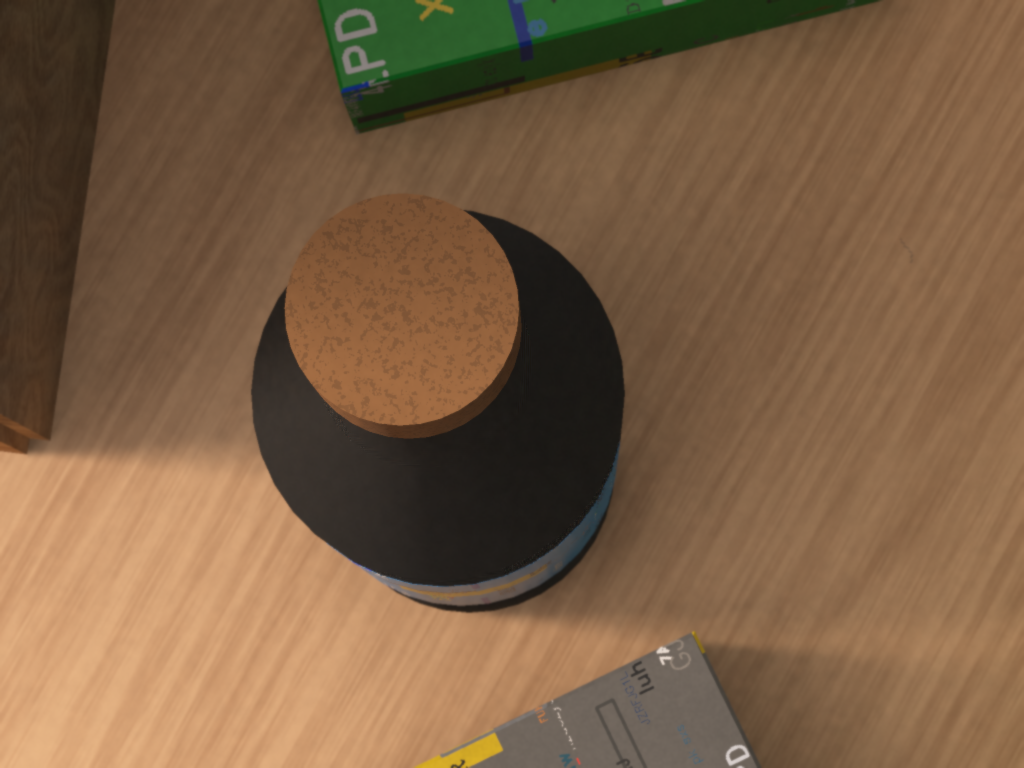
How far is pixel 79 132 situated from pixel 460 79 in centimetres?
8.0

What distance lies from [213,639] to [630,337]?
10.7cm

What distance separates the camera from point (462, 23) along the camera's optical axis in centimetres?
56.3

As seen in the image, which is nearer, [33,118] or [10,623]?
[33,118]

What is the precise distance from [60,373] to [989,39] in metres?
0.21

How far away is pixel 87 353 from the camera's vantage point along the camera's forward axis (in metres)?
0.60

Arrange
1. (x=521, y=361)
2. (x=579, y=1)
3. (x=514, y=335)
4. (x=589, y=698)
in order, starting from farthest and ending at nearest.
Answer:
(x=579, y=1) > (x=589, y=698) > (x=521, y=361) > (x=514, y=335)

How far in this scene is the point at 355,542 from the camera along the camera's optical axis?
44.8cm

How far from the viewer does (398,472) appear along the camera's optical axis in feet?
1.37

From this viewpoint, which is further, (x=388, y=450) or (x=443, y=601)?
(x=443, y=601)

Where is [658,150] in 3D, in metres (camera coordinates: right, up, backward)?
(0.031, 0.049, -0.602)

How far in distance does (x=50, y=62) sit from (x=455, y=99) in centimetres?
8.8

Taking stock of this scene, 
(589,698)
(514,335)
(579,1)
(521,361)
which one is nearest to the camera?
(514,335)

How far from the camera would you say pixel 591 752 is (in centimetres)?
51.7

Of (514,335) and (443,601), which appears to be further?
(443,601)

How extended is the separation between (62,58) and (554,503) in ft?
0.56

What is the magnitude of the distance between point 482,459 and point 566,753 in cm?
11.4

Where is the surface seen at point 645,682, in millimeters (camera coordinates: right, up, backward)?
(24, -54, -518)

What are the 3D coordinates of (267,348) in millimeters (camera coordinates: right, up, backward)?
(-39, 6, -452)

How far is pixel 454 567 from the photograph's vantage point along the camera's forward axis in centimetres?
45.0

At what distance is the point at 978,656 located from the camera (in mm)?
588

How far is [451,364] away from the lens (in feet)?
1.20

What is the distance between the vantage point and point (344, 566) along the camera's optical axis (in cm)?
59.3
